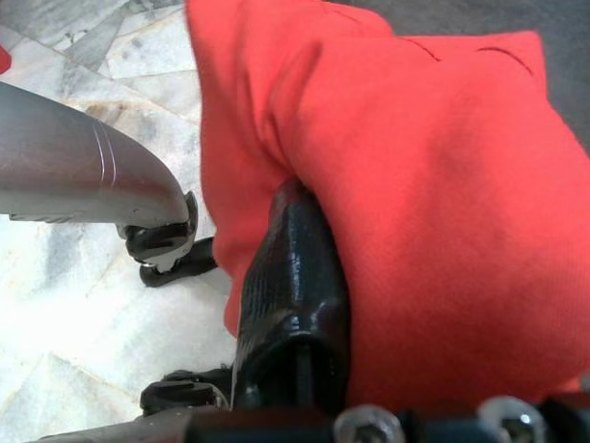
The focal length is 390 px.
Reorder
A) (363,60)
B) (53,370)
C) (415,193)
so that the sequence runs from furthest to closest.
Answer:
(53,370)
(363,60)
(415,193)

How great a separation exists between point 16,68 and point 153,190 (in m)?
1.006

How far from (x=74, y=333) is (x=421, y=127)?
2.871 feet

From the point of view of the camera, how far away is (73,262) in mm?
830

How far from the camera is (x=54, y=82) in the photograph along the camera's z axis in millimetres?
1034

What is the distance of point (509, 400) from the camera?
0.202ft

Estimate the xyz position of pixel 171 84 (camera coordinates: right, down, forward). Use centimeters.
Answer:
(-32.5, -36.1, 100.8)

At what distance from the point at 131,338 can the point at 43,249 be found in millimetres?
296

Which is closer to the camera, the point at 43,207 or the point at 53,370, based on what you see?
the point at 43,207

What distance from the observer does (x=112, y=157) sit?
12.86 inches

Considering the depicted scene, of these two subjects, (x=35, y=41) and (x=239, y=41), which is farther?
(x=35, y=41)

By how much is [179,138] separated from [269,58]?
89.6 cm

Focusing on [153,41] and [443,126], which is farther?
[153,41]

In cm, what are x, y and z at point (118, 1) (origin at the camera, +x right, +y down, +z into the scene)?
(-53.1, -66.0, 114.3)

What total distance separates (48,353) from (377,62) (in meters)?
0.892

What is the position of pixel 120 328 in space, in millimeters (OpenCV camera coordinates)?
(-345, 210, 768)

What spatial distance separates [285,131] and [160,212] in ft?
1.180

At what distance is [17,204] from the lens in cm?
27.0

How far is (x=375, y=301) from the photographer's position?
0.185 ft

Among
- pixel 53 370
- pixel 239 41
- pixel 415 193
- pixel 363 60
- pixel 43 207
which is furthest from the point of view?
pixel 53 370

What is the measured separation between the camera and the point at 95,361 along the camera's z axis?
0.747m

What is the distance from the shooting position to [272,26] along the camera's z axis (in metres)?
0.110

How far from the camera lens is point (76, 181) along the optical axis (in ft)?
0.972
